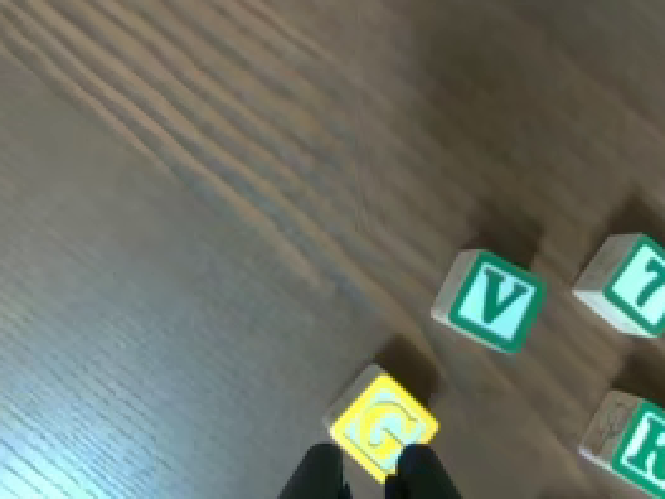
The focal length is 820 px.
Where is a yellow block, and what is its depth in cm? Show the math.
Location: (386, 424)
Opposite edges: (355, 457), (413, 398)
Size in the image = √((413 - 355)² + (457 - 398)²) = 83 px
Actual size ≈ 3.0 cm
Distance = focal length × actual size / size in the image = 820 × 3.0 / 83 = 29.6 cm
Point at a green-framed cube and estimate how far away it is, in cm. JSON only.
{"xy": [638, 281], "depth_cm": 31.3}
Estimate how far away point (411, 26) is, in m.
0.341
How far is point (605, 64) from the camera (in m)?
0.350
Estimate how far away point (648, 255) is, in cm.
31.5
